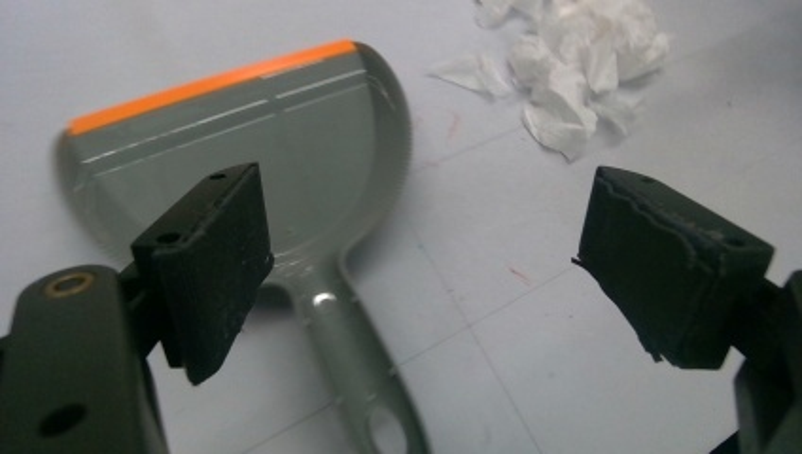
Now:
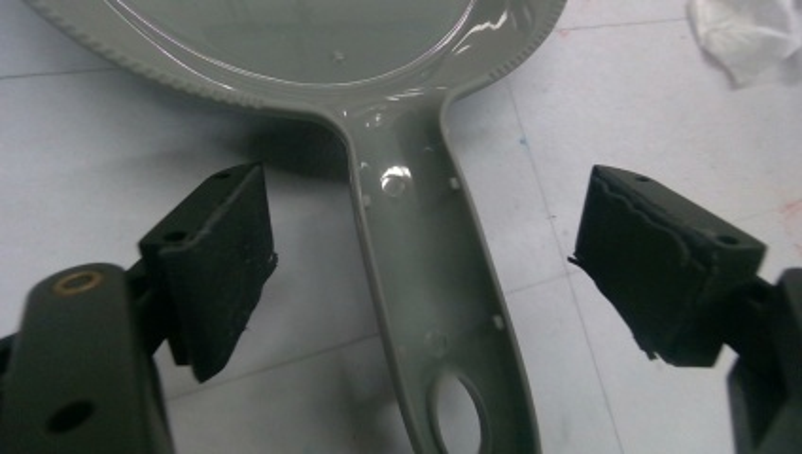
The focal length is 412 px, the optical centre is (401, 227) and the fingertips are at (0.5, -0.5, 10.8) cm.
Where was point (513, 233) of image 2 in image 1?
[424, 308]
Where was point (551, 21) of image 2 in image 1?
[403, 171]
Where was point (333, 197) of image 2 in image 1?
[285, 328]
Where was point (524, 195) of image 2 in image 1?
[428, 281]
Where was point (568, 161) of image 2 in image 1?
[455, 250]
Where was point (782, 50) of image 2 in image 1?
[584, 135]
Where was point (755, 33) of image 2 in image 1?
[565, 128]
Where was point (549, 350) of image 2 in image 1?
[465, 381]
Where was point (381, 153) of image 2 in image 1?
[313, 289]
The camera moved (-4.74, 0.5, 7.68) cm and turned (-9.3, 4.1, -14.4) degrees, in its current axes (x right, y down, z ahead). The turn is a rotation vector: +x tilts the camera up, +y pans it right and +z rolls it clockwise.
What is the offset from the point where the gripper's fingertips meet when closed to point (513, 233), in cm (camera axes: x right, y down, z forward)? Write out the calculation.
In image 1: (424, 308)
Lens distortion: small
Corrected for the turn = (424, 308) rotated by (9.3, -4.1, 14.4) degrees = (382, 240)
Shift in x = 382 − 513 = -131 px
Pixels from centre = 382 − 401 = -19 px
Depth = (focal length × move right − pixels from centre × move ahead) ÷ shift = (412 × (-4.74) − (-19) × 7.68) ÷ (-131) = (-1952.88 − (-145.92)) ÷ (-131) = -1806.96 ÷ (-131) = 13.8 cm
Right of the camera = (x − centre x) × depth ÷ focal length = (513 − 401) × 13.8 ÷ 412 = 3.8 cm
Down from the camera = (y − centre y) × depth ÷ focal length = (233 − 227) × 13.8 ÷ 412 = 0.2 cm
Offset = (right, down, depth) − fingertips = (3.8, 0.2, 13.8) − (0.5, -0.5, 10.8) = (3.3, 0.7, 3.0) cm
Would closing now pinch that exact spot? no
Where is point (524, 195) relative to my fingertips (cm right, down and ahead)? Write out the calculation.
In image 1: (428, 281)
Lens distortion: small
Corrected for the turn = (428, 281) rotated by (9.3, -4.1, 14.4) degrees = (393, 216)
Shift in x = 393 − 524 = -131 px
Pixels from centre = 393 − 401 = -8 px
Depth = (focal length × move right − pixels from centre × move ahead) ÷ shift = (412 × (-4.74) − (-8) × 7.68) ÷ (-131) = (-1952.88 − (-61.44)) ÷ (-131) = -1891.44 ÷ (-131) = 14.4 cm
Right of the camera = (x − centre x) × depth ÷ focal length = (524 − 401) × 14.4 ÷ 412 = 4.3 cm
Down from the camera = (y − centre y) × depth ÷ focal length = (195 − 227) × 14.4 ÷ 412 = -1.1 cm
Offset = (right, down, depth) − fingertips = (4.3, -1.1, 14.4) − (0.5, -0.5, 10.8) = (3.8, -0.6, 3.6) cm
Would closing now pinch that exact spot? no
